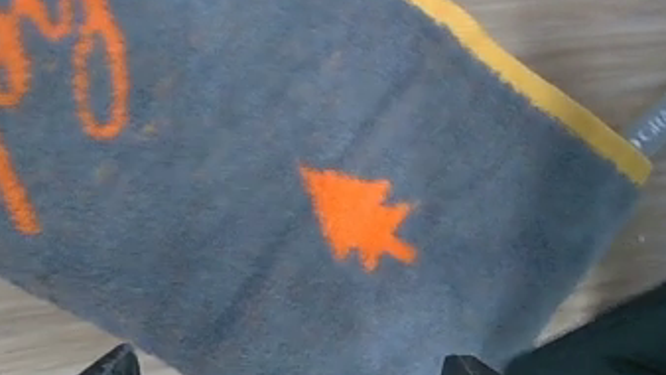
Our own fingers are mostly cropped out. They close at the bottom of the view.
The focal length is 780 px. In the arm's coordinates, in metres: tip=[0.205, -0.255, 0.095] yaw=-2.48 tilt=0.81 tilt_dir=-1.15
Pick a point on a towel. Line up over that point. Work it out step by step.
Towel: pixel (71, 32)
Spot straight below the gripper: (240, 323)
Gap right in the picture ≈ -0.041 m
Gap up in the picture ≈ 0.075 m
Picture right, in the arm's axes = (cos(yaw), sin(yaw)) = (cos(-2.48), sin(-2.48)) = (-0.789, -0.614)
Picture up, in the arm's axes = (-sin(yaw), cos(yaw)) = (0.614, -0.789)
Move = gap right × picture right + gap up × picture up = -0.041 × (-0.789, -0.614) + 0.075 × (0.614, -0.789) = (0.078, -0.034) m
New position = tip + move = (0.205, -0.255) + (0.078, -0.034) = (0.283, -0.289) m
Length of the move = √(0.078² + (-0.034)²) = 0.085 m
Lined up before the move (within 0.02 m)? 0.085 ≥ 0.02, so no
